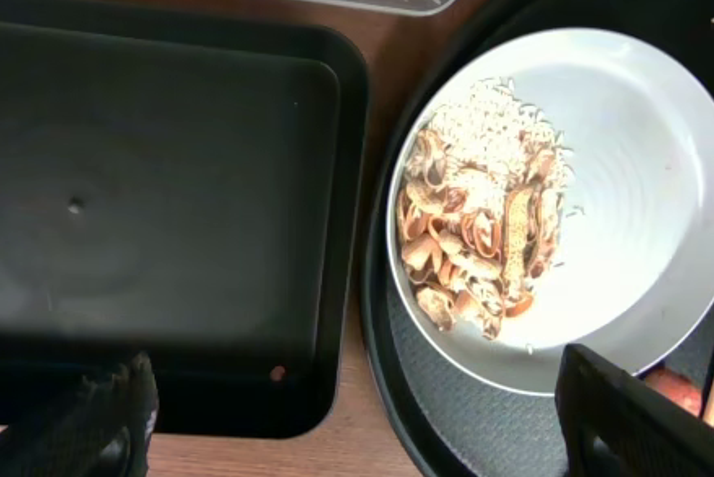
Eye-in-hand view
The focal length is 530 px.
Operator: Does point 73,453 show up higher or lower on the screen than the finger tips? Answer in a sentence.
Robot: In the frame, point 73,453 appears lower than the finger tips.
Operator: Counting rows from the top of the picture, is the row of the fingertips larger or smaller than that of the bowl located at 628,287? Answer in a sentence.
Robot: The row number is larger for the fingertips.
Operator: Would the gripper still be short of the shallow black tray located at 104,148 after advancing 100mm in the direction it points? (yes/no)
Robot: yes
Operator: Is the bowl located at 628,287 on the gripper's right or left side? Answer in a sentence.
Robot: Compared with the jaws, the bowl located at 628,287 is off to the right.
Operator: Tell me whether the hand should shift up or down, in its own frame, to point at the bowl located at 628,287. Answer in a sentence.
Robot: In the end effector's frame, pointing straight at the bowl located at 628,287 requires the gripper to move down.
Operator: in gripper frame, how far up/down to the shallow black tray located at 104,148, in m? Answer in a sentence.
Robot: The up/down move of the end effector in its own frame that lines it up with the shallow black tray located at 104,148 is 0.023m down.
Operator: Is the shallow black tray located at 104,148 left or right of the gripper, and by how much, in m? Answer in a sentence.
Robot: In the left-right direction, the shallow black tray located at 104,148 is displaced from the claw by 0.124m to the left.
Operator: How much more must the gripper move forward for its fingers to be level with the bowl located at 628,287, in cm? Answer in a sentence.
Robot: Counting only the direction the gripper points, the bowl located at 628,287 is ahead of the jaw tips by 16.6cm.
